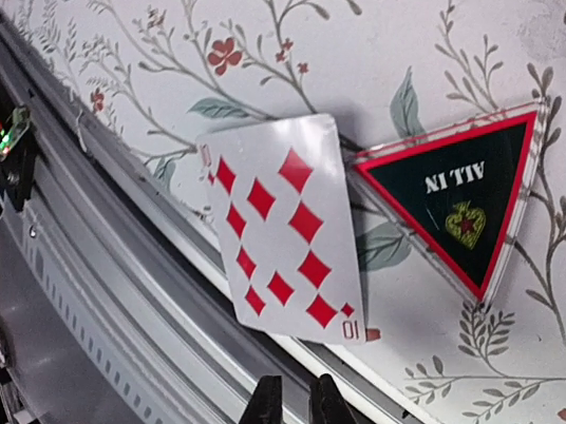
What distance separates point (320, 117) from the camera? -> 4.2 inches
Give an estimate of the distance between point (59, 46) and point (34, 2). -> 3.1 inches
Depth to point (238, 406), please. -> 6.6 inches
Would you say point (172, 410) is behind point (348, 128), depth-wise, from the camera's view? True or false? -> true
